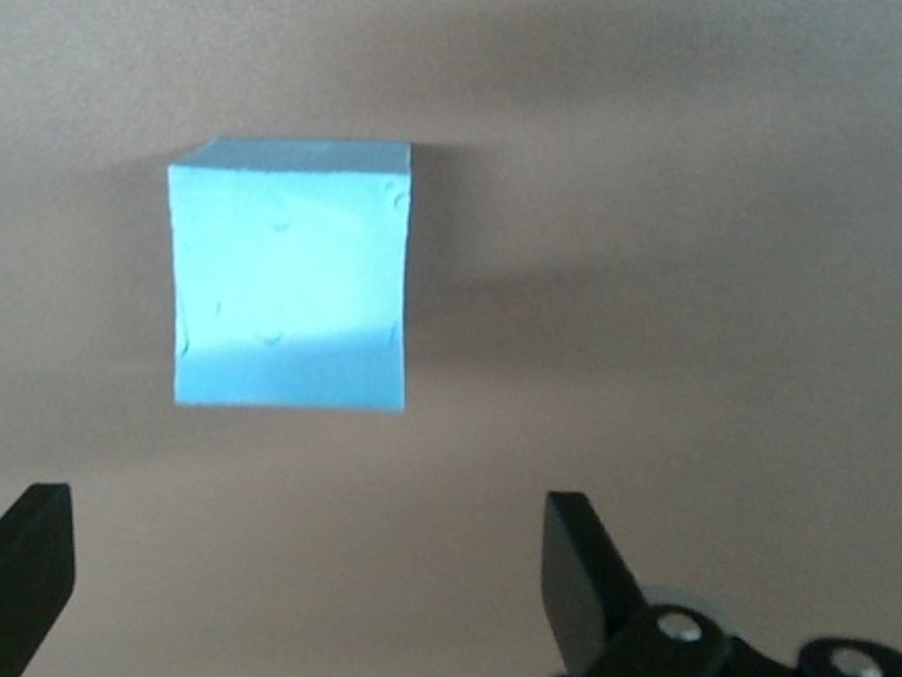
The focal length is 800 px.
Distance between end-effector fingertips and the blue block?
~6.6 cm
